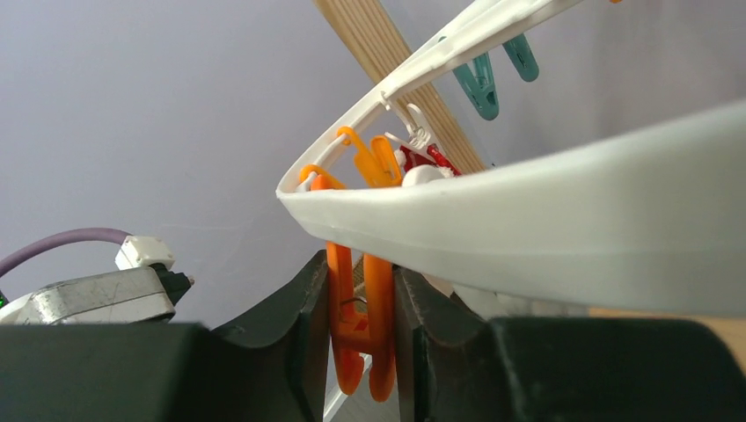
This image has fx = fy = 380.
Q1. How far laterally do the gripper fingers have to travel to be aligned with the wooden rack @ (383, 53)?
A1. 0.017m right

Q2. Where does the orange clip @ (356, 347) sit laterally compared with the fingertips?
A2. 0.001m left

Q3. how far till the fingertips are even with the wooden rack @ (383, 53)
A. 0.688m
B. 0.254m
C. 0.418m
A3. B. 0.254m

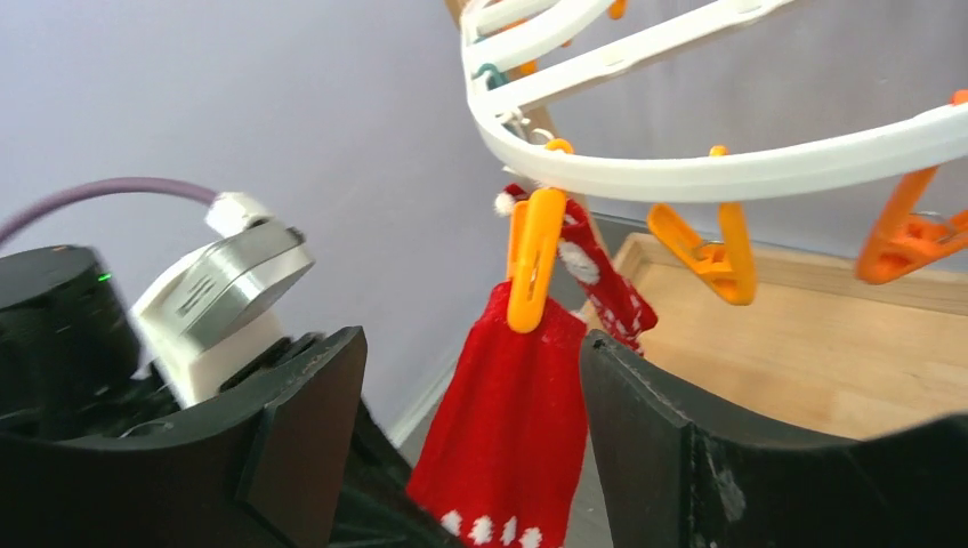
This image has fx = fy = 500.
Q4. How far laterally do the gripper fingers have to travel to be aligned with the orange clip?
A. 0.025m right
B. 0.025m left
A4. A. 0.025m right

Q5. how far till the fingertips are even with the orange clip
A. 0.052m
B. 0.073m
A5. A. 0.052m

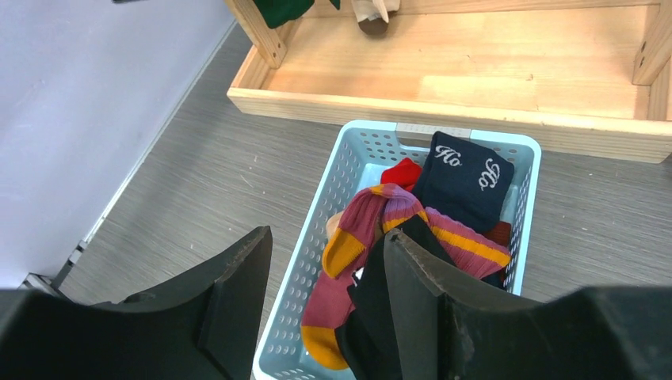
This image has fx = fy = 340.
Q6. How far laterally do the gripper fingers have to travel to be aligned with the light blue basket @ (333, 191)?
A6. 0.005m right

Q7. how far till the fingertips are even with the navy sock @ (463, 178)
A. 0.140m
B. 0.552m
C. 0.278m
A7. A. 0.140m

